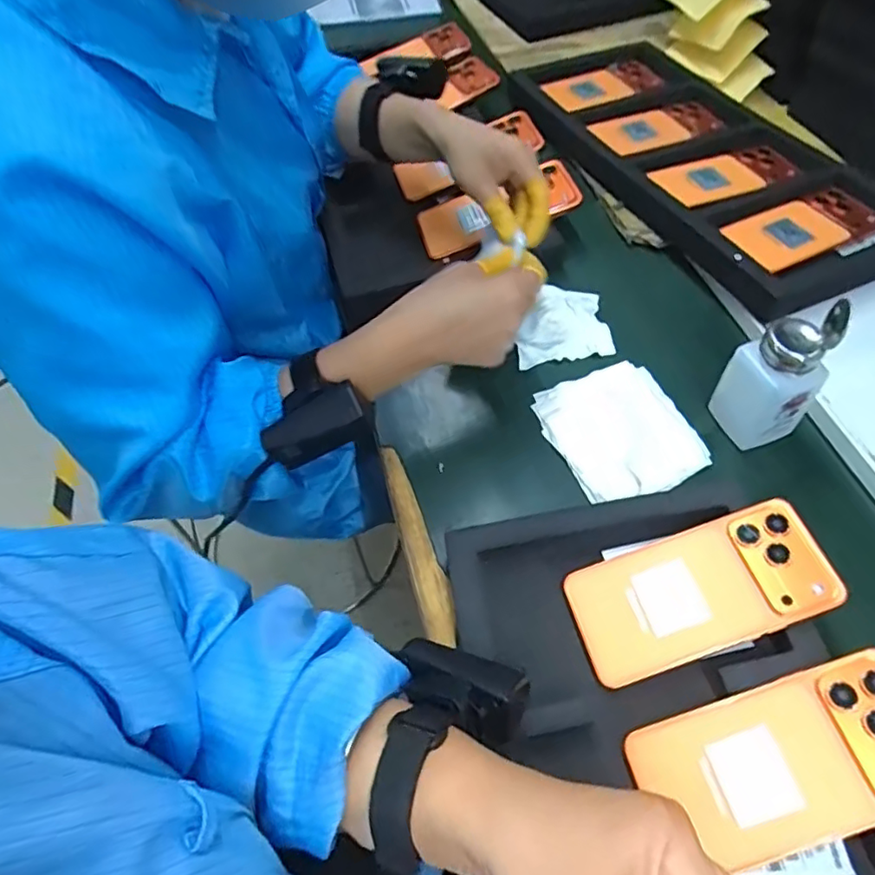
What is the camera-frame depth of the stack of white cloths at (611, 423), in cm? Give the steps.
Opposite edges: (583, 376), (664, 492)
Physical size across the line of sight ≈ 11.6 cm
Apparent size = √((664 − 583)² + (492 − 376)²) = 141 px
Focal length ≈ 590 px
Distance from the camera = focal length × physical size ÷ apparent size = 590 × 11.6 ÷ 141 = 48.5 cm
